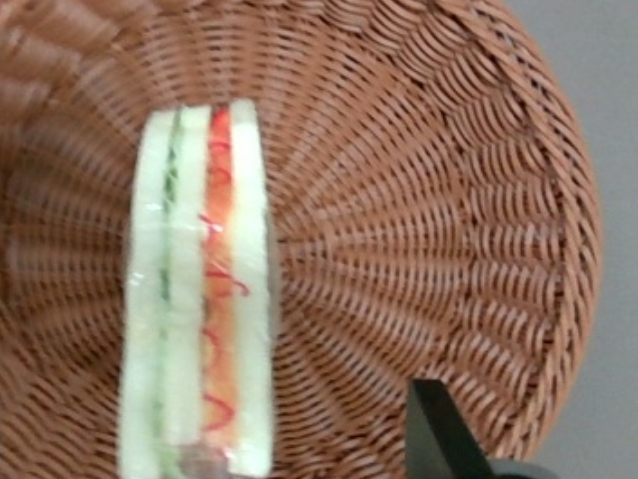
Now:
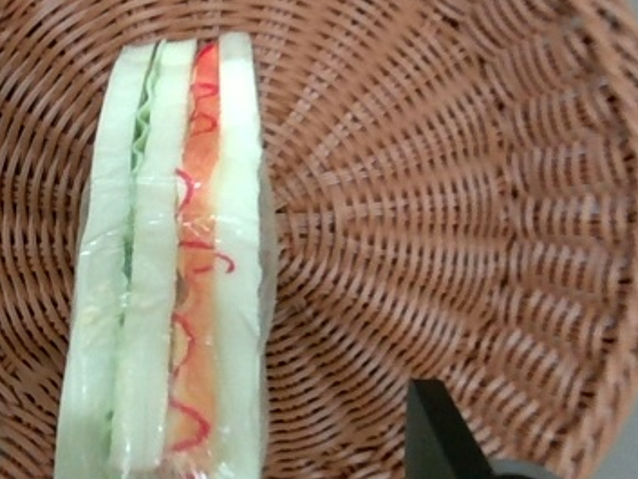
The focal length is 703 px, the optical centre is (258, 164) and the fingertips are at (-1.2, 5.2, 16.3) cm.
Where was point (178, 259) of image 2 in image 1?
[204, 286]
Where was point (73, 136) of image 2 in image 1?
[111, 183]
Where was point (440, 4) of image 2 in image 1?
[408, 69]
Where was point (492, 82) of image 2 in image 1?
[453, 131]
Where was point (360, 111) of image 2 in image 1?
[344, 158]
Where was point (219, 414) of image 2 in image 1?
[240, 403]
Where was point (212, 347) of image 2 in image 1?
[233, 354]
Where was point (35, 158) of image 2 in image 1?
[79, 201]
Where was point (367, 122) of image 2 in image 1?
[351, 167]
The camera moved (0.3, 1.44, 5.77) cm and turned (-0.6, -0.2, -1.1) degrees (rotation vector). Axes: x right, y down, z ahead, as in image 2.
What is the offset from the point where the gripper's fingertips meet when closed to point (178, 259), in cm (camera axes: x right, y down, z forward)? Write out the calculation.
Match in image 1: (204, 286)
Lens distortion: small, but there's too little parallax to triangulate reliably
Depth: about 18.6 cm
Right of the camera = (x - centre x) * depth / focal length = (178 - 258) * 18.6 / 703 = -2.1 cm
Down from the camera = (y - centre y) * depth / focal length = (259 - 164) * 18.6 / 703 = 2.5 cm
Offset = (right, down, depth) - fingertips = (-2.1, 2.5, 18.6) - (-1.2, 5.2, 16.3) = (-0.9, -2.7, 2.3) cm
Would the fingertips close on that exact spot? no
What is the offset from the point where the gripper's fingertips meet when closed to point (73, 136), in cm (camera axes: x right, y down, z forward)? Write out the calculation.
Match in image 1: (111, 183)
Lens distortion: small
With the camera's turn undone = (111, 183) rotated by (0.6, 0.2, 1.1) degrees = (113, 173)
Parallax in x = 113 - 73 = 40 px
Pixels from centre = 113 - 258 = -145 px
Depth = (focal length * move right - pixels from centre * move ahead) / parallax = (703 * 0.3 - (-145) * 5.77) / 40 = (210.9 - (-836.65)) / 40 = 1047.55 / 40 = 26.2 cm
Right of the camera = (x - centre x) * depth / focal length = (73 - 258) * 26.2 / 703 = -6.9 cm
Down from the camera = (y - centre y) * depth / focal length = (136 - 164) * 26.2 / 703 = -1.0 cm
Offset = (right, down, depth) - fingertips = (-6.9, -1.0, 26.2) - (-1.2, 5.2, 16.3) = (-5.7, -6.2, 9.9) cm
Would the fingertips close on that exact spot? no
